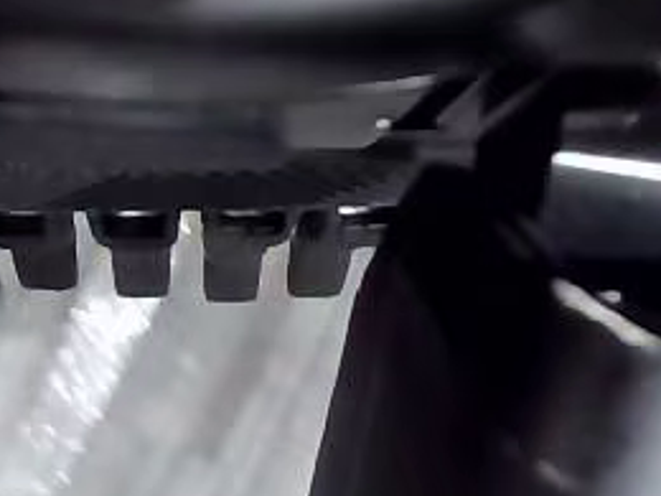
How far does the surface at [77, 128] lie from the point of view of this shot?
I'd estimate 56 mm.
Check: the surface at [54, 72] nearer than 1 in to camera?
no
